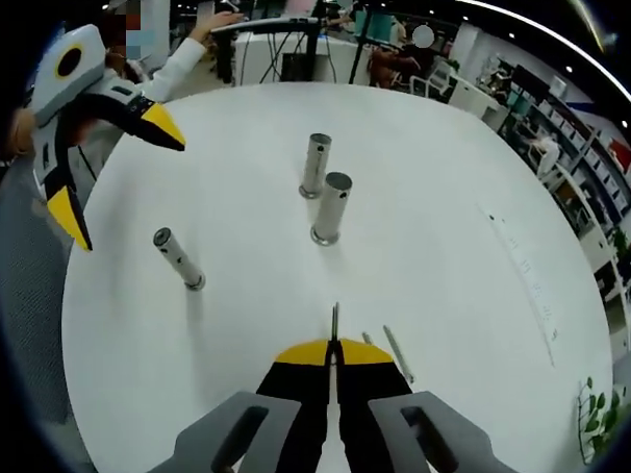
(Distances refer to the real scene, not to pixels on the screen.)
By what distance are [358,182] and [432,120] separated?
387 mm

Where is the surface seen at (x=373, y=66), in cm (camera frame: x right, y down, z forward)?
(52.5, -161.5, 157.3)

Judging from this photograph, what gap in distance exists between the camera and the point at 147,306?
13.9cm

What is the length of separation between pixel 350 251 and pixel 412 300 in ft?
0.236

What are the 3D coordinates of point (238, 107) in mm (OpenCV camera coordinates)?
(-143, -238, 341)

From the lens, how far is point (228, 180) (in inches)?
9.01

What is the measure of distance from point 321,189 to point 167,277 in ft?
0.556

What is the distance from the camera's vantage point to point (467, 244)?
0.222 m

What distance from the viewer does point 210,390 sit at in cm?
11.5

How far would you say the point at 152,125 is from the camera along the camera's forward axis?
0.112 m

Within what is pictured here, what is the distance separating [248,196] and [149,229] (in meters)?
0.114

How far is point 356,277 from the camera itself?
182 millimetres

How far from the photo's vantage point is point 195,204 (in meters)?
0.205

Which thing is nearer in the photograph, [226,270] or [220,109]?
[226,270]

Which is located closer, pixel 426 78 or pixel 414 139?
pixel 414 139

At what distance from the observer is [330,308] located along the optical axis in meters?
0.164

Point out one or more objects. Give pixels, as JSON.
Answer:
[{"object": "thin cotter pin", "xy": [335, 319]}]

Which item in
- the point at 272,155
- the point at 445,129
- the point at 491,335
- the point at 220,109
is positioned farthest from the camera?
the point at 445,129
